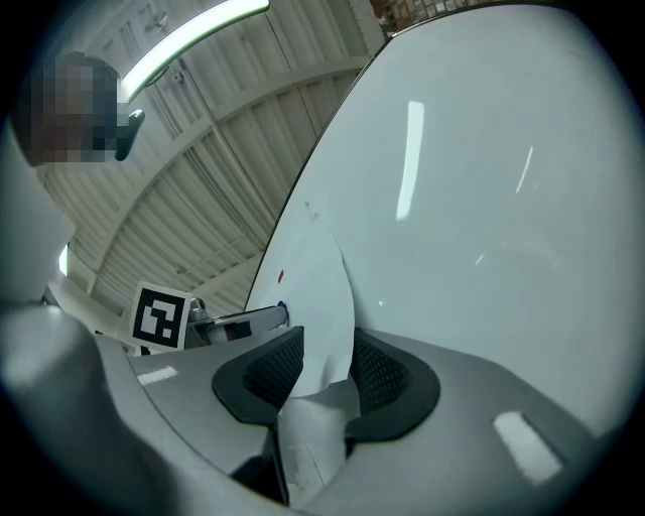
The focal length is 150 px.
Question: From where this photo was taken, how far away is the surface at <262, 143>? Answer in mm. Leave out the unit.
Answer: 1084

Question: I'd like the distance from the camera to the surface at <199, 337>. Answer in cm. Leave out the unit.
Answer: 12.3

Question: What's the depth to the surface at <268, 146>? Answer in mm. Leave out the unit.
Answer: 1118

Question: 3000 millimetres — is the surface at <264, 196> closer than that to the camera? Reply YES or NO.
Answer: YES

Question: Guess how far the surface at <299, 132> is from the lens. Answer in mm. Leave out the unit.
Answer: 1107

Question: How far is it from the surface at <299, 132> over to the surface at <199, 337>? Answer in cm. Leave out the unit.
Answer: 151.9

